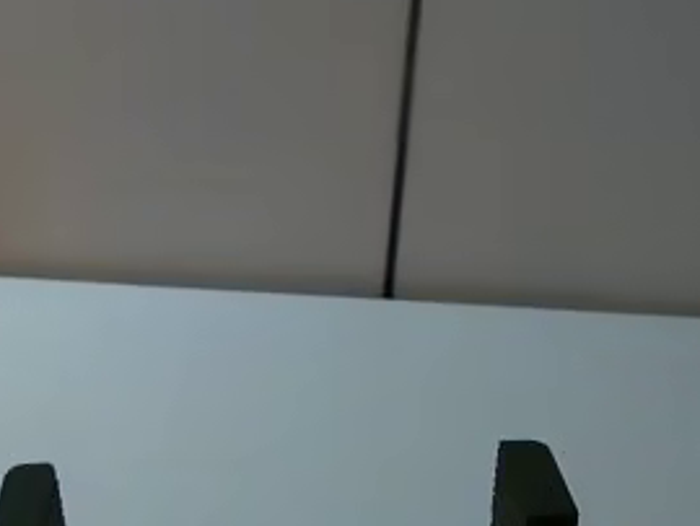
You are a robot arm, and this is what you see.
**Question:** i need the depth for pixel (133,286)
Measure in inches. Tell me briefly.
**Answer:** Pixel (133,286) has a depth from the camera of 17.1 in.

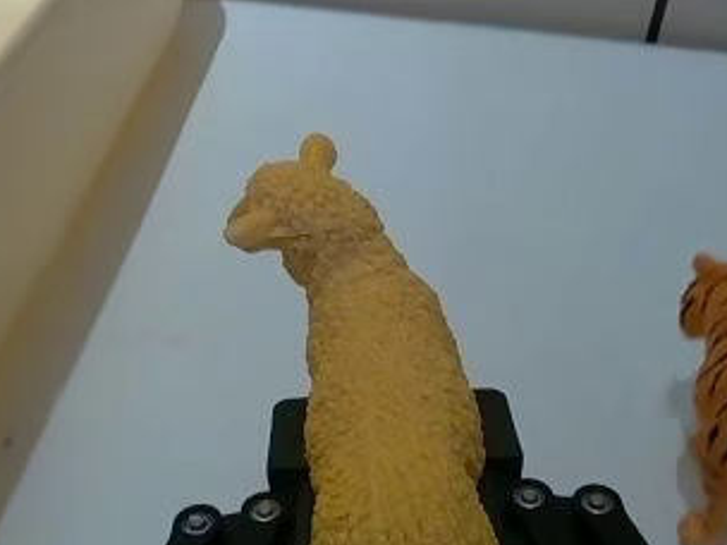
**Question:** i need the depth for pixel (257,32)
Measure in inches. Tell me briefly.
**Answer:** Pixel (257,32) has a depth from the camera of 14.3 in.

